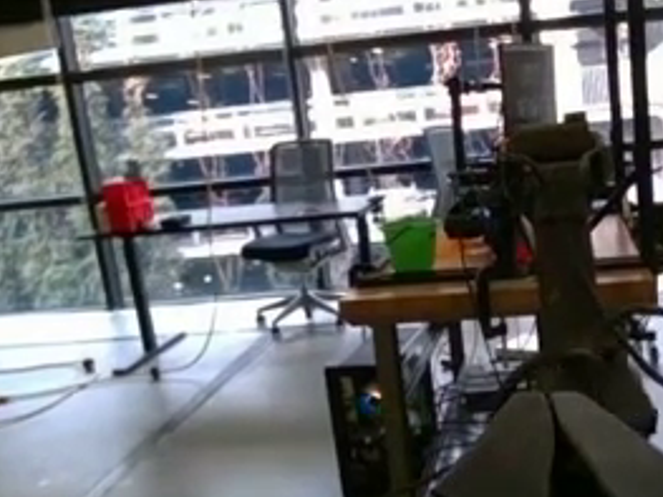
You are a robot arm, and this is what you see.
The spot at (x=99, y=215) lies at roughly 4.68 meters from the camera.
The distance between the lens and the spot at (x=155, y=351) is 4.75 meters.
The spot at (x=558, y=245) appears at a camera distance of 0.56 meters.
The photo places the spot at (x=99, y=79) at a depth of 5.15 meters.
The spot at (x=114, y=382) appears at a camera distance of 4.44 meters.
